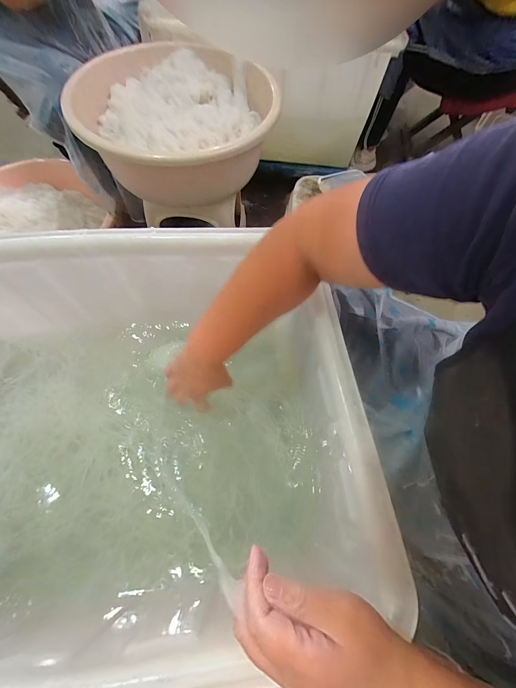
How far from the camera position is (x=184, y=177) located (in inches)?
23.89

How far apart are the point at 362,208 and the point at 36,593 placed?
643 mm

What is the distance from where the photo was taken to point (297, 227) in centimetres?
28.8

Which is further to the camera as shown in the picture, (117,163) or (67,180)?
(67,180)

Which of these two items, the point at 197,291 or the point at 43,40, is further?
the point at 43,40

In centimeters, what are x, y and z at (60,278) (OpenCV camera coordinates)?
(-32.5, -10.8, 49.4)

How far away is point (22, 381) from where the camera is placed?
572 mm

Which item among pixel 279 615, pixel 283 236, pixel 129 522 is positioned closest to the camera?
pixel 279 615

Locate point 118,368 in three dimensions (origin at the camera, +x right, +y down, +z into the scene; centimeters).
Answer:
(-27.9, 4.9, 59.8)

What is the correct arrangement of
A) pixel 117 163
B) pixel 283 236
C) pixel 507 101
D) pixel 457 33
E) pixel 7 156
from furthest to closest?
pixel 7 156, pixel 507 101, pixel 457 33, pixel 117 163, pixel 283 236

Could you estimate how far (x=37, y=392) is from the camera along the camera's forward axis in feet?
1.863

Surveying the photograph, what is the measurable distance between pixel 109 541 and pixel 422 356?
542mm

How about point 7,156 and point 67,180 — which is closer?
point 67,180

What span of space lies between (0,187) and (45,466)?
86.1 centimetres

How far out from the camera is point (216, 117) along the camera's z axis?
69.9 centimetres

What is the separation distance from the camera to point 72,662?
26.3 centimetres

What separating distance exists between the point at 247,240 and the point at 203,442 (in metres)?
0.357

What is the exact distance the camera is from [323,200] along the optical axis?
0.266 m

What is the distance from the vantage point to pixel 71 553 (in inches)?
17.99

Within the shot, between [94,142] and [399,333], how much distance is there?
2.136 feet

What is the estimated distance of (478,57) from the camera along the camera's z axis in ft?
2.871

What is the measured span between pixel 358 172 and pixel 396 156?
45.61 inches

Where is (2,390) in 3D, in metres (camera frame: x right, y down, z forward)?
(-0.481, 0.088, 0.564)
